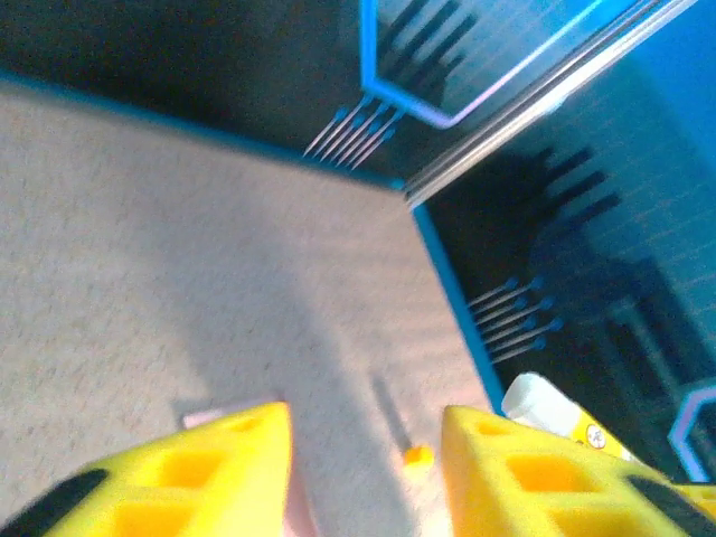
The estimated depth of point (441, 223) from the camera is 86.8 cm.
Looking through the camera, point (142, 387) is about 35.9 cm away.
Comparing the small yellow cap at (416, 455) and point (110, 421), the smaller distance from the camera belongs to point (110, 421).
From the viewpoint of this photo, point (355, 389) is 51.7 cm away.
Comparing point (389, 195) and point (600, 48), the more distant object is point (389, 195).
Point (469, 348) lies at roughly 76.9 cm from the camera.
